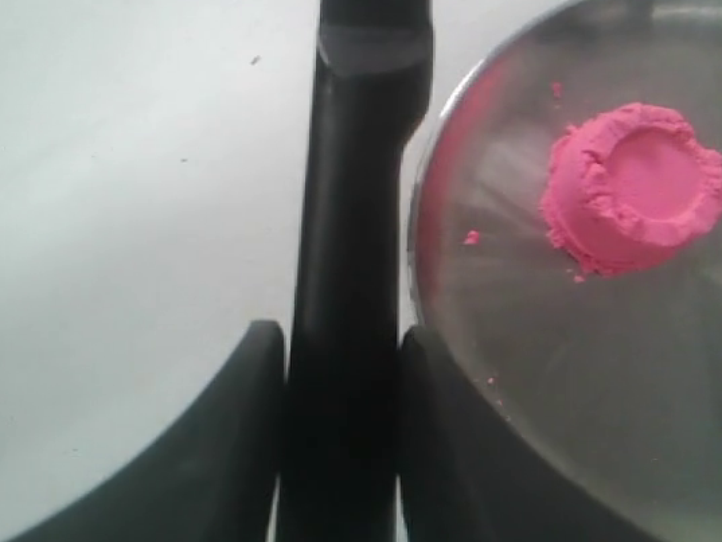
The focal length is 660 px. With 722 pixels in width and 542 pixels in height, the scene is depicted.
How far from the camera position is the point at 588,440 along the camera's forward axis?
1.009 ft

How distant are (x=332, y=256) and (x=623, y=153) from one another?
226mm

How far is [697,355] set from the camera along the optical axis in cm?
31.4

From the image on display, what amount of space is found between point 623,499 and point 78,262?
11.11 inches

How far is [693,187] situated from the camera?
297 millimetres

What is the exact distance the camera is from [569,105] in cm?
34.0

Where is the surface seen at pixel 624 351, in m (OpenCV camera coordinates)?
(0.123, 0.037, 0.316)

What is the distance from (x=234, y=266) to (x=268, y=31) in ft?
0.439

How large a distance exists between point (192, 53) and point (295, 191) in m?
0.100

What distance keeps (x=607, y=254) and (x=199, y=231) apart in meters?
0.201

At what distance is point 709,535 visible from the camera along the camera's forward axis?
0.977 feet

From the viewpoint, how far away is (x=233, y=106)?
0.352m

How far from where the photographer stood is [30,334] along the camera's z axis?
0.331 metres

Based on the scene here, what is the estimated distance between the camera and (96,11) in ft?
1.203

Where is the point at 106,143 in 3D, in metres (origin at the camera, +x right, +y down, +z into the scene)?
(-0.136, -0.068, 0.351)

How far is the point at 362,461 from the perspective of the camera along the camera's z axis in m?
0.115

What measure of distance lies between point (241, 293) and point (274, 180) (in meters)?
0.062

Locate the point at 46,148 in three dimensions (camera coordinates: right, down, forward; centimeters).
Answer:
(-16.8, -6.6, 35.1)
